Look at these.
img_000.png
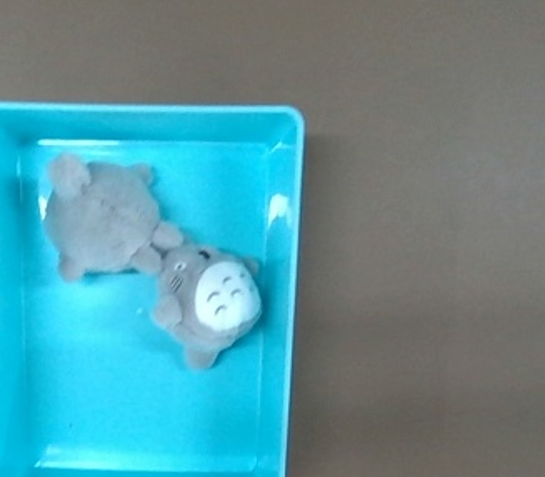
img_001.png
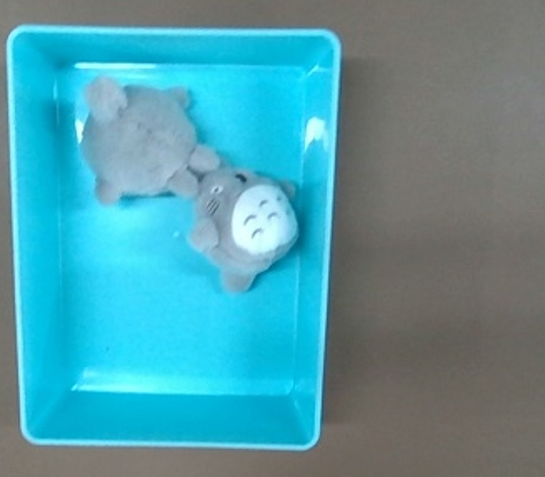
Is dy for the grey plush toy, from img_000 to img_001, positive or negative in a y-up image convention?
positive
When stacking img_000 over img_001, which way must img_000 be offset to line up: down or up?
up
